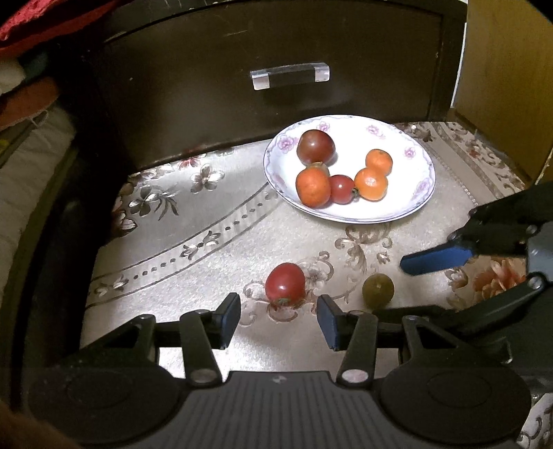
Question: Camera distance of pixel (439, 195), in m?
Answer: 0.245 m

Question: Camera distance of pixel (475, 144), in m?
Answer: 0.297 m

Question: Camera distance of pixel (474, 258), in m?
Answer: 0.193 m

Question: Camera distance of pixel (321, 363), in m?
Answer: 0.163 m

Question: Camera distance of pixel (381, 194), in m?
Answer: 0.228 m

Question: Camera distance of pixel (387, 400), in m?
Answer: 0.049 m

